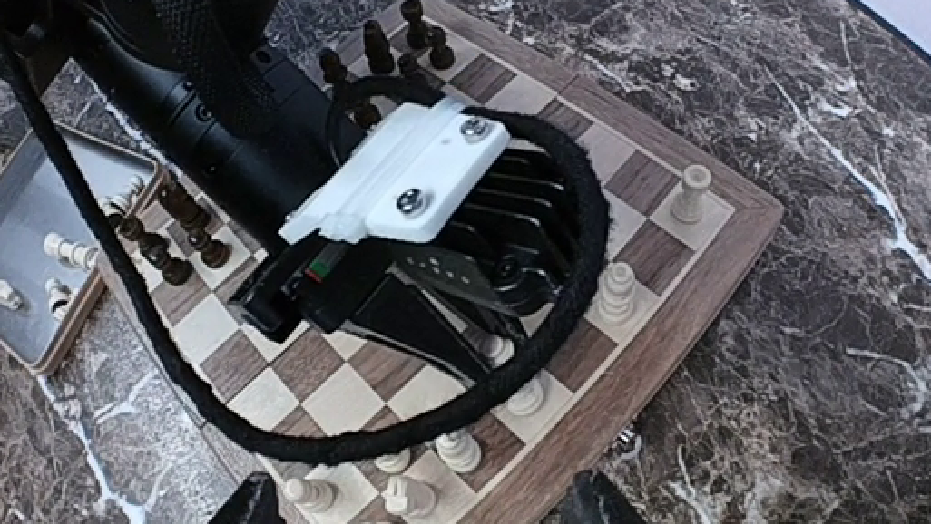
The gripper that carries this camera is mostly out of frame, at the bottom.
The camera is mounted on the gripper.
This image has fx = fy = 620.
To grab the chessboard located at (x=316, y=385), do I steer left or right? left
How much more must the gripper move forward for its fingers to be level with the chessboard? 15.6 centimetres
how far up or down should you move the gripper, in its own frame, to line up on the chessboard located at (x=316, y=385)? down: 12.3 centimetres
